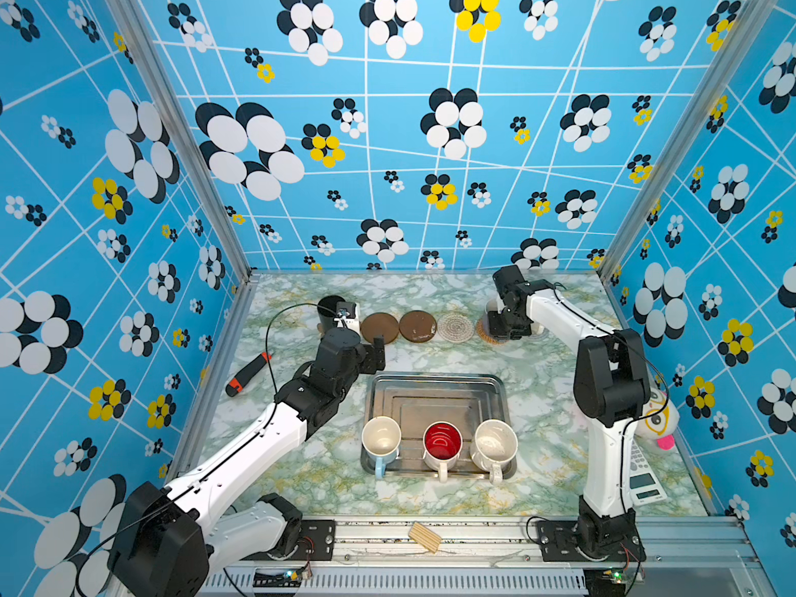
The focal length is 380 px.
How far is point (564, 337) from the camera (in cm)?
65.4
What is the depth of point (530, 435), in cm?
89.3
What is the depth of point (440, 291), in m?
1.186
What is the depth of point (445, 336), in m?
1.063
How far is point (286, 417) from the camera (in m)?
0.540
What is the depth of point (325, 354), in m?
0.587
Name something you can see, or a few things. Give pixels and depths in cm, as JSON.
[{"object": "white mug blue handle", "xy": [382, 435], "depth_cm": 87.1}, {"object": "scratched brown round coaster", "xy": [417, 326], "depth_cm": 108.4}, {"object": "red inside mug", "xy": [444, 440], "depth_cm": 86.3}, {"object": "white mug", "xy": [494, 443], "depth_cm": 86.5}]
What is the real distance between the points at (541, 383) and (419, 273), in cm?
51.0
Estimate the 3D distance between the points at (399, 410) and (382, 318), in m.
0.288
